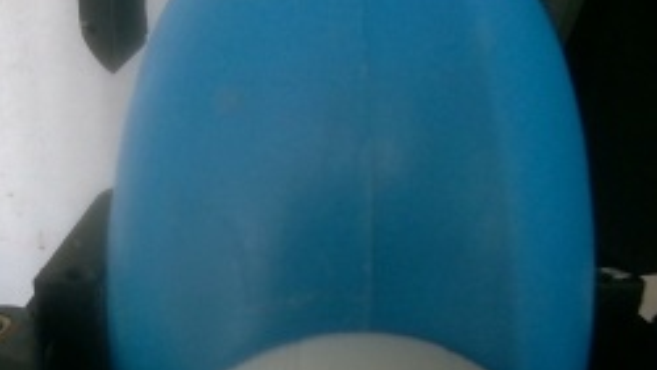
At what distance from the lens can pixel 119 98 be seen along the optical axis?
0.261 metres

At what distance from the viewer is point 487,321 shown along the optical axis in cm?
6.9

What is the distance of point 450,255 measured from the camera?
6.9 cm

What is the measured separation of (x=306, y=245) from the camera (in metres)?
0.067

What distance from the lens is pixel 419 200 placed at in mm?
69

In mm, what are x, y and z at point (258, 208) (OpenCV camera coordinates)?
(-8, 3, 68)

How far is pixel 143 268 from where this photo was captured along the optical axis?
0.071m

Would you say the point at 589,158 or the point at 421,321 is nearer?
the point at 421,321

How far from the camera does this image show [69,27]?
0.249m

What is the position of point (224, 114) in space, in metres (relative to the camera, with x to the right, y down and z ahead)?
(-0.013, -0.009, 0.070)

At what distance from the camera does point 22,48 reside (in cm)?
25.0

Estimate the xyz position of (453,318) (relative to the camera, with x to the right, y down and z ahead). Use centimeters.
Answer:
(1.4, 1.6, 6.9)

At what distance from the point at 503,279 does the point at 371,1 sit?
3.7cm

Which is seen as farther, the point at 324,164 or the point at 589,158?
the point at 589,158

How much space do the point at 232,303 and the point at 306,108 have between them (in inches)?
0.98

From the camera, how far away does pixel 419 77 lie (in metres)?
0.071

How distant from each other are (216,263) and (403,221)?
0.89 inches

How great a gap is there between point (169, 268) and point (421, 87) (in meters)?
0.038

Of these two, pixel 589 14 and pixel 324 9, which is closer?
pixel 324 9

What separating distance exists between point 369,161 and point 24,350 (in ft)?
0.154
